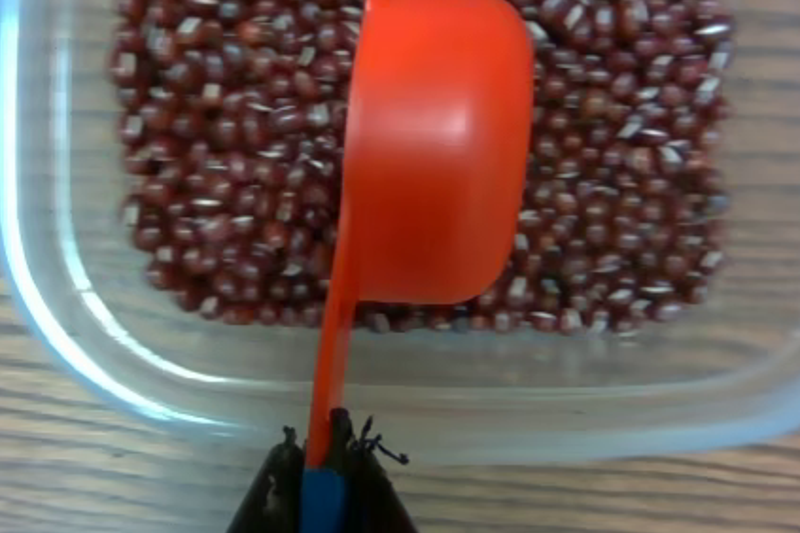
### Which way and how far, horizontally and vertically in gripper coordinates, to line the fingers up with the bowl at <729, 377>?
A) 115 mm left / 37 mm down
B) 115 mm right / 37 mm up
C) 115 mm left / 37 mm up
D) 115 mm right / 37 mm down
D

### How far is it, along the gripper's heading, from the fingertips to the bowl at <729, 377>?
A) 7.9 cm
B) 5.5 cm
A

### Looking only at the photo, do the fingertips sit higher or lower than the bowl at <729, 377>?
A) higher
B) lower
B

